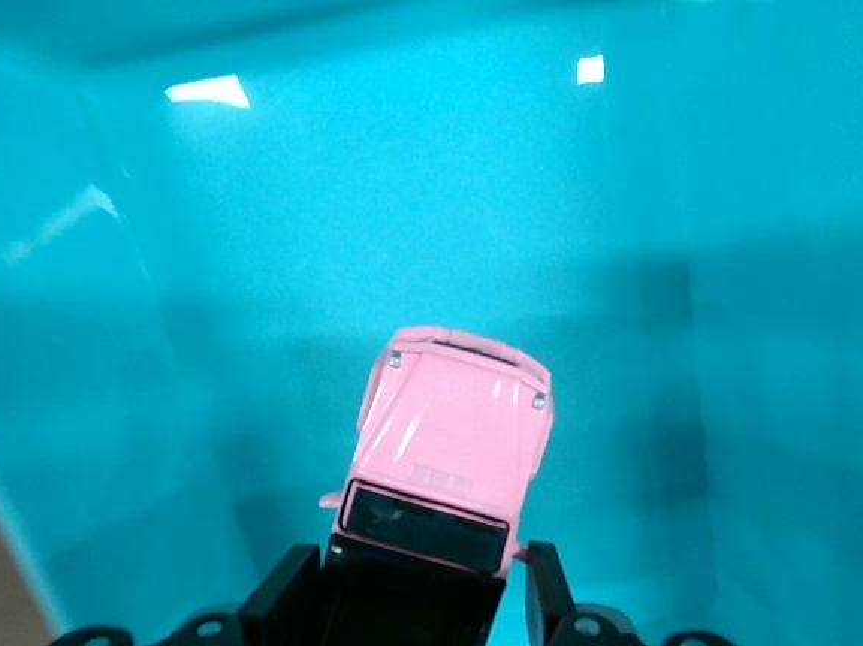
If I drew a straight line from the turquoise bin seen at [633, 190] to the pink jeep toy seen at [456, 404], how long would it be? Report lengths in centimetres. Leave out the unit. 13.2
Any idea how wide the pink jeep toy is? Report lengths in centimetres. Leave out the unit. 5.2
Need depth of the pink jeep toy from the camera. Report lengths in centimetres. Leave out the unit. 16.4
